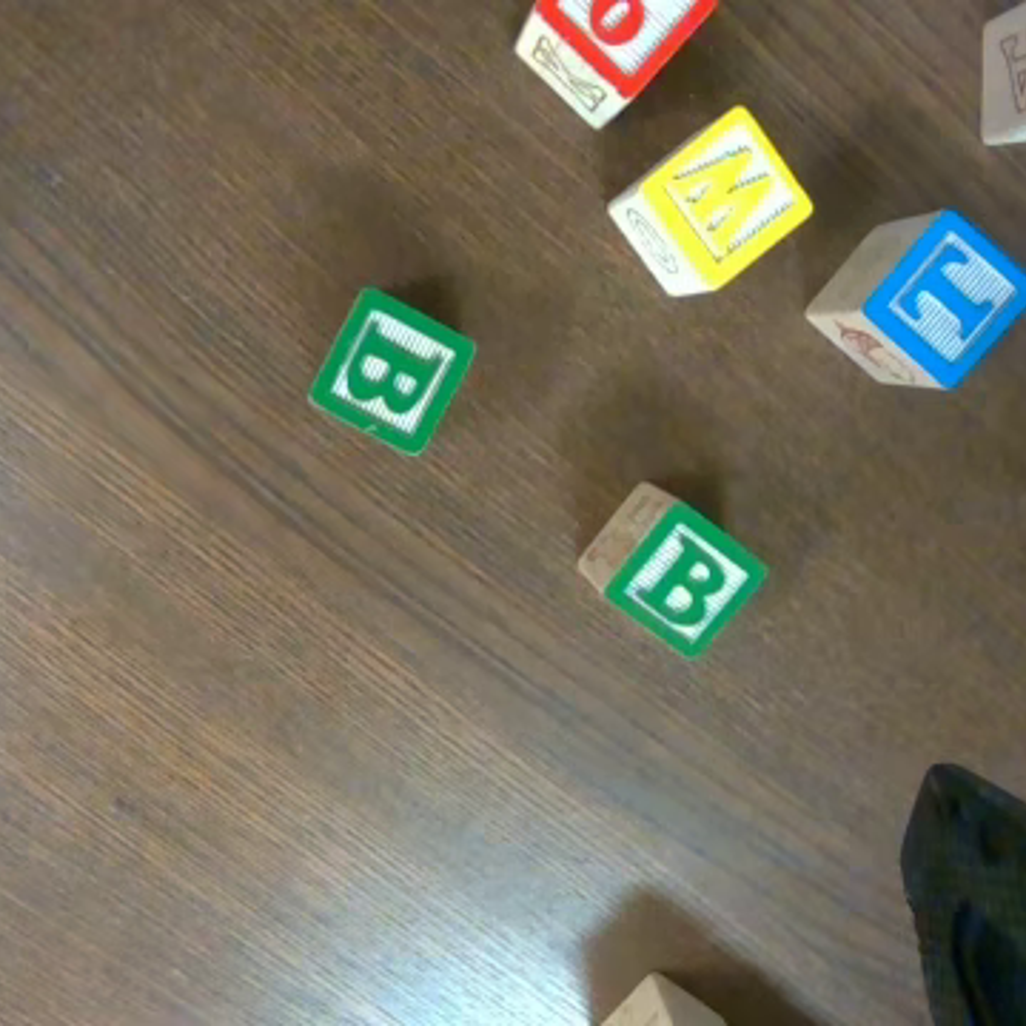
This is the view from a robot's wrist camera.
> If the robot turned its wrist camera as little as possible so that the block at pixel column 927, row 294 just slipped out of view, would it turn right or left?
left
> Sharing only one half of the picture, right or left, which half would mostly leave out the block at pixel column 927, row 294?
left
